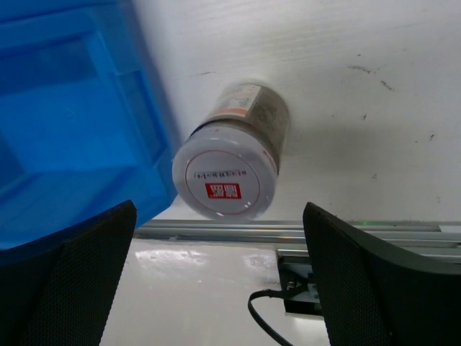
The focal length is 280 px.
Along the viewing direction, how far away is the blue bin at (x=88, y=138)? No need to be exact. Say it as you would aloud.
twenty-nine centimetres

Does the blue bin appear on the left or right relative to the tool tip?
left

